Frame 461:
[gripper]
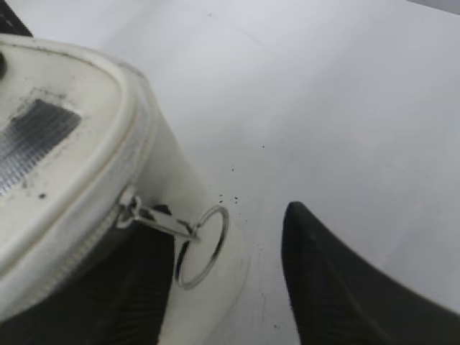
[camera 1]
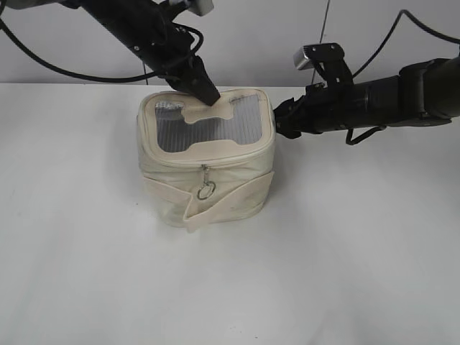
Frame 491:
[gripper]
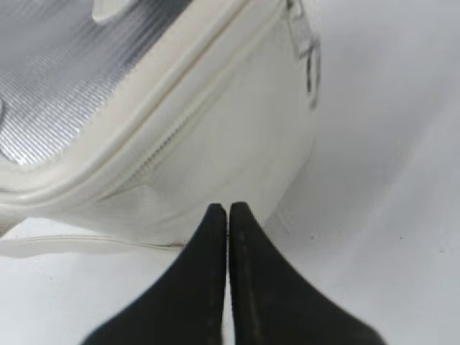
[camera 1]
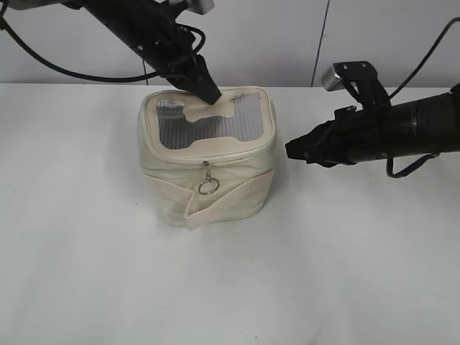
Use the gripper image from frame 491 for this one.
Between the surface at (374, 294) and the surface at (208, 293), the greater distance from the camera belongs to the surface at (374, 294).
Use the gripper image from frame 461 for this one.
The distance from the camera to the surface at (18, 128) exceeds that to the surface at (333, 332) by 3.2 cm.
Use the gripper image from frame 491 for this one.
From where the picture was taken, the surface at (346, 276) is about 14.8 cm away.
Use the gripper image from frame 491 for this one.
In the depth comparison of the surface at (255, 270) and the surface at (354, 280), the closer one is the surface at (255, 270).
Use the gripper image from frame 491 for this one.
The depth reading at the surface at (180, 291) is 7.1 cm.
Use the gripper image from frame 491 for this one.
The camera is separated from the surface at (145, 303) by 6.7 cm.
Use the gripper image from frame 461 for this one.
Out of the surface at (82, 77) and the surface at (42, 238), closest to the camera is the surface at (42, 238).
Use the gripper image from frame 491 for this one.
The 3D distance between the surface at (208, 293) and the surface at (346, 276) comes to 9.7 cm.
